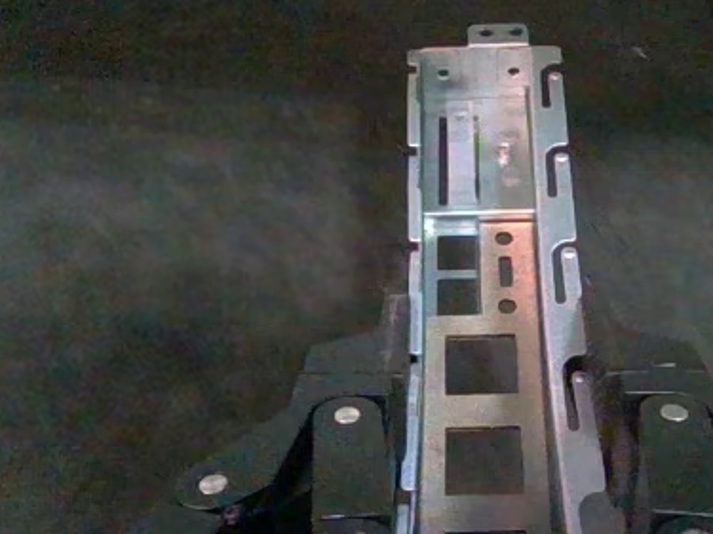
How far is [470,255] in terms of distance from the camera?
17.7cm

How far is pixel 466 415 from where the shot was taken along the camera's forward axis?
0.155 m

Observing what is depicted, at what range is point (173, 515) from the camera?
10.4 centimetres

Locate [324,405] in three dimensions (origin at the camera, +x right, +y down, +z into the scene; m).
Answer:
(-0.005, 0.021, 0.124)

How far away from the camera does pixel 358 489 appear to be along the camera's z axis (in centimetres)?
10.6

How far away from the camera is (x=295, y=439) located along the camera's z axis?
119 mm

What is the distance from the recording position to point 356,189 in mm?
232

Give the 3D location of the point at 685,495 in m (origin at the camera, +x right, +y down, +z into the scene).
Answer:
(0.042, 0.029, 0.100)

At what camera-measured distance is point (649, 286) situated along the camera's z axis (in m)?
0.241

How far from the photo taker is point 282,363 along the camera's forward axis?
20.3cm

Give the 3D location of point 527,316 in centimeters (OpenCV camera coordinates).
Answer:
(3.5, 1.0, 16.6)

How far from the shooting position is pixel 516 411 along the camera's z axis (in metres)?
0.154
